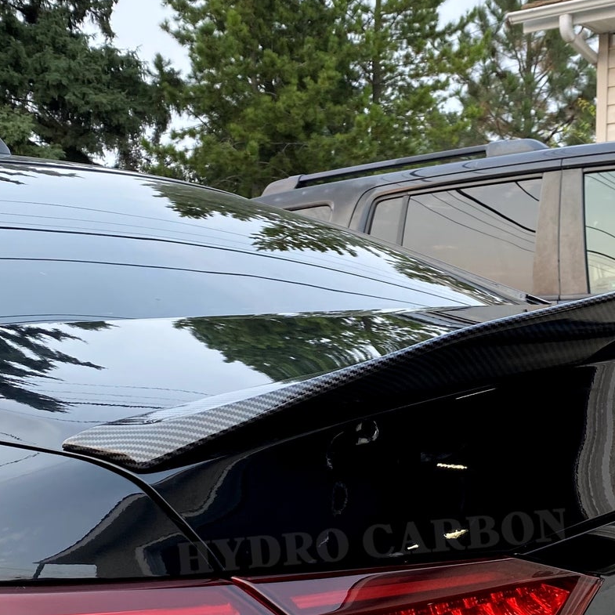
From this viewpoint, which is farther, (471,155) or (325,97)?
(325,97)

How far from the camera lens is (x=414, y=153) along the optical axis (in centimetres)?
2375

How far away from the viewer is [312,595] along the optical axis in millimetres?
875

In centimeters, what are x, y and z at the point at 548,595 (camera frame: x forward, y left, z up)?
(98, -24, -29)

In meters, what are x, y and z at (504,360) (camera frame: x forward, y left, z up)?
(0.98, -0.19, -0.05)

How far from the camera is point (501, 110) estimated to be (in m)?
31.8

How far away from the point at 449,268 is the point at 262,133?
68.5 feet

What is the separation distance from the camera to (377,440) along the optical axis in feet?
3.04

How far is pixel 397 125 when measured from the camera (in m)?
23.2

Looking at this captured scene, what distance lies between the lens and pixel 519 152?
4370mm

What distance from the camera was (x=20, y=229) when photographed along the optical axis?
5.52ft

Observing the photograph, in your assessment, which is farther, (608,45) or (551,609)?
(608,45)

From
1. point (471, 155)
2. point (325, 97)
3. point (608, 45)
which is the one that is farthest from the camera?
point (325, 97)

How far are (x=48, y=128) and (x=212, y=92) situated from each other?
13.0 ft

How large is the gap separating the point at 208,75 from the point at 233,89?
27.7 inches

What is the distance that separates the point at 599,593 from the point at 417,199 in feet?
12.0

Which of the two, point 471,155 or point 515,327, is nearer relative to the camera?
point 515,327

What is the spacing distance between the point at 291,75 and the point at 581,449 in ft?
74.7

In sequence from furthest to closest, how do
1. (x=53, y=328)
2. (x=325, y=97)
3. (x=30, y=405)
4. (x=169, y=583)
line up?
(x=325, y=97) > (x=53, y=328) > (x=30, y=405) > (x=169, y=583)

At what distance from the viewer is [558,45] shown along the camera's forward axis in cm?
3126

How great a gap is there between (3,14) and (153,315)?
82.9 ft

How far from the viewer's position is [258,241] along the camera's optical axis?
1936mm

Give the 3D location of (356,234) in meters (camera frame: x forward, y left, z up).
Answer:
(2.32, -0.11, 0.17)
